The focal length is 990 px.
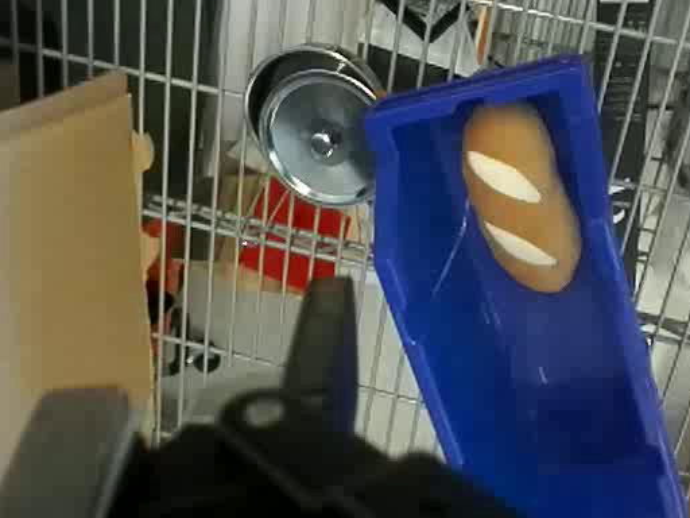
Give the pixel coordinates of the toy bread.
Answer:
(522, 197)

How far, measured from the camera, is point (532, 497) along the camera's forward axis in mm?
705

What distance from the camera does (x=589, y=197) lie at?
22.35 inches

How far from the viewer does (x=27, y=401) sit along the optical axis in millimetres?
789

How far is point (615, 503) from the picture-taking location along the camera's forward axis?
68.0cm

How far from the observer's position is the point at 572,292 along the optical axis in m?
0.66

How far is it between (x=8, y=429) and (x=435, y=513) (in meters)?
0.74

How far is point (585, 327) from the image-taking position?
26.64 inches

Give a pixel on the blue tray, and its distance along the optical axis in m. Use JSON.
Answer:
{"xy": [534, 381], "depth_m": 0.714}

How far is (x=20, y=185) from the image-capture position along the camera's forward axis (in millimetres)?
728

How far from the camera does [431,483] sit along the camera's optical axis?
96 mm

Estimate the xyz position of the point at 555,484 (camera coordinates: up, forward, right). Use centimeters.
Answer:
(-16.3, 71.1, 15.3)

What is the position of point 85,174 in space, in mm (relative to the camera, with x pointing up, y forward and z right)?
(64, 771, -194)

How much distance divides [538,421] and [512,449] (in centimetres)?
3.2
